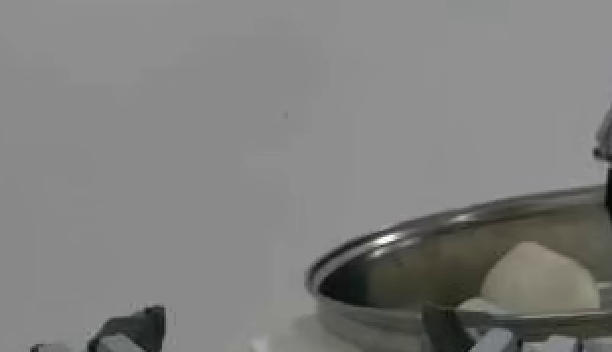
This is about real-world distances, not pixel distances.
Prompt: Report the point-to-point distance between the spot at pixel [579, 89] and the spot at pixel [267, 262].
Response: 397 millimeters

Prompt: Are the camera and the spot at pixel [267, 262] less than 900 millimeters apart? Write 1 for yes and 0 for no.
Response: 1

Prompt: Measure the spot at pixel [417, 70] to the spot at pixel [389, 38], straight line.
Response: 45 millimeters

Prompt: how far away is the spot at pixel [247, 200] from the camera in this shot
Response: 652 millimeters

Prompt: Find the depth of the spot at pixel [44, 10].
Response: 588 millimeters

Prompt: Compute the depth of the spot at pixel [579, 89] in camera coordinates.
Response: 740 millimeters

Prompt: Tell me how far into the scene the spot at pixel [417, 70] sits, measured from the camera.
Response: 691 millimeters

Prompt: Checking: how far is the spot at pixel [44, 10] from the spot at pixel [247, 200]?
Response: 265 millimeters

